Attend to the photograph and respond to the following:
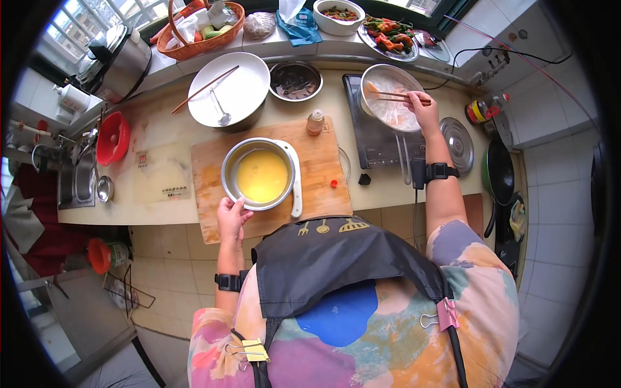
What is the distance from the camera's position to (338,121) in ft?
2.107

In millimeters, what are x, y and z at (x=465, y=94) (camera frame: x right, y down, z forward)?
(912, -552, 745)

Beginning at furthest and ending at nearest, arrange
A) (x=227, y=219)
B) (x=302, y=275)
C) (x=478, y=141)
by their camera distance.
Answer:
(x=478, y=141) → (x=227, y=219) → (x=302, y=275)

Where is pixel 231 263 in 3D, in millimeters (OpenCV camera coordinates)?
(-157, 154, 387)

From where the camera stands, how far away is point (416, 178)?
39.6 centimetres

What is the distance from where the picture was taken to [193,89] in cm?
47.5

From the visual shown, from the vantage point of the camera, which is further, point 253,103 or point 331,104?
point 331,104

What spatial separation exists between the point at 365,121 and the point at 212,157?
51.3 cm

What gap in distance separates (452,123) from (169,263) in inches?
81.35

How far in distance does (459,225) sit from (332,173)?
0.415 meters

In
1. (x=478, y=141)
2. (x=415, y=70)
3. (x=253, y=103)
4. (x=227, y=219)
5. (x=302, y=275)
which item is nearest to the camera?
(x=302, y=275)

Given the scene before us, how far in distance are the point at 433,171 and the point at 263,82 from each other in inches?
19.09

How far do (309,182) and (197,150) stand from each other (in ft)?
1.302

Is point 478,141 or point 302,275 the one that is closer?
point 302,275

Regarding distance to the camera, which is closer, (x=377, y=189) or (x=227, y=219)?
(x=227, y=219)

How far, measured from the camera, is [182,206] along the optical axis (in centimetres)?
59.3

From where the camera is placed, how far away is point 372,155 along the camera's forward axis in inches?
23.31

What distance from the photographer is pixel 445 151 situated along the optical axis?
1.179 feet

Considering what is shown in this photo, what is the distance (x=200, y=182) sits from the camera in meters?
0.590

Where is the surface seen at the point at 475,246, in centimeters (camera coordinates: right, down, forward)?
(24.5, 7.8, 19.8)

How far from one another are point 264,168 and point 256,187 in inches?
2.18

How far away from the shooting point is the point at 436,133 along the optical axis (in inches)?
14.61

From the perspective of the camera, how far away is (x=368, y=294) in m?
0.184
